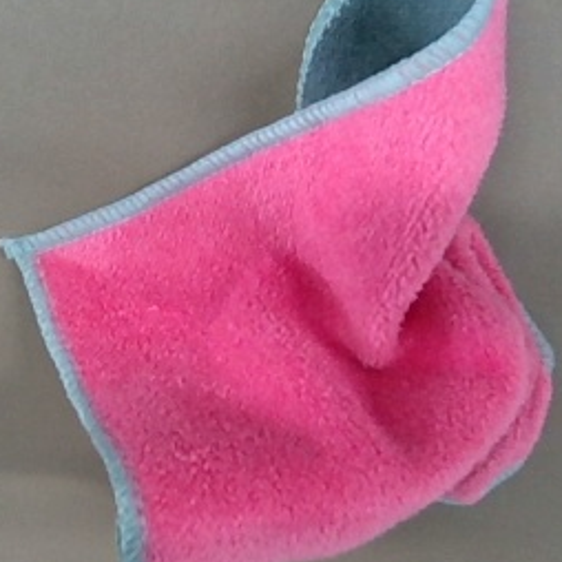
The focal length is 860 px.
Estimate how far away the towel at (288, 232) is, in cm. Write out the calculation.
Real size ≈ 13.3 cm
Edges: (41, 327), (489, 155)
Size in the image = √((489 − 41)² + (327 − 155)²) = 480 px
Depth = focal length × real size ÷ size in the image = 860 × 13.3 ÷ 480 = 23.8 cm
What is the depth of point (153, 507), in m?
0.196
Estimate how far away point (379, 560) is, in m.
0.300
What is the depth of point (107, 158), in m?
0.250
